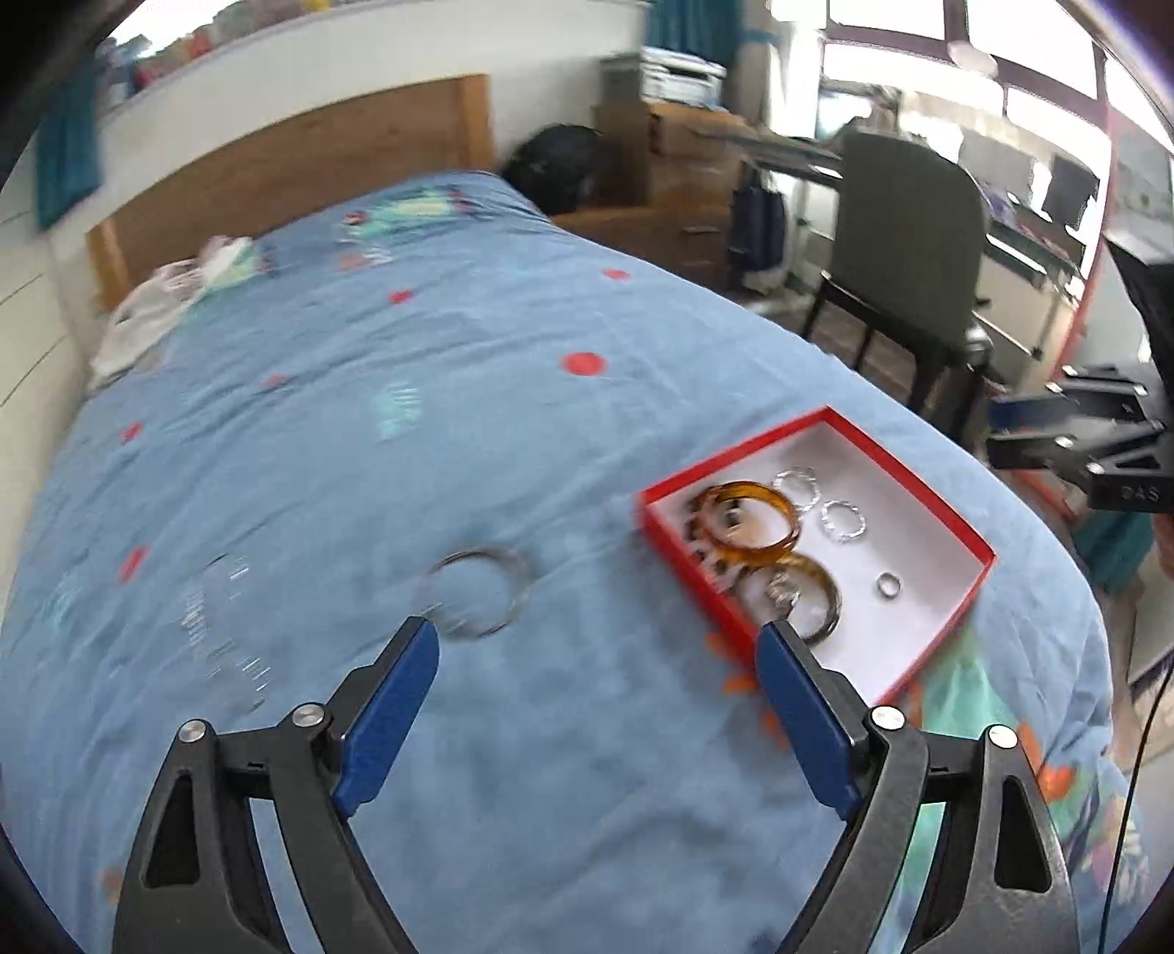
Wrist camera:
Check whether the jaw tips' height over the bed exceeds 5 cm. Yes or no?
yes
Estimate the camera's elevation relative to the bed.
about 25.0 cm
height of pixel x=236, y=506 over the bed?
about 0.0 cm
